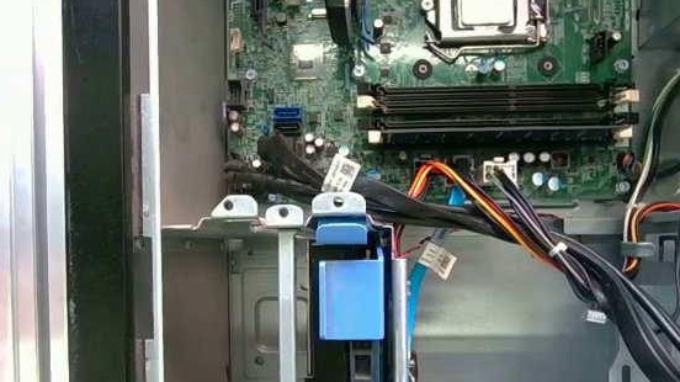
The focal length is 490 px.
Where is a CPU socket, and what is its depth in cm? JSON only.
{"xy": [482, 6], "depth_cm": 28.8}
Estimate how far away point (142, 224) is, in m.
0.150
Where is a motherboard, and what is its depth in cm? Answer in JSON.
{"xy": [476, 64], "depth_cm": 29.2}
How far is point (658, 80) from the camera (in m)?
0.296
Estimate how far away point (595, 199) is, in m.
0.297
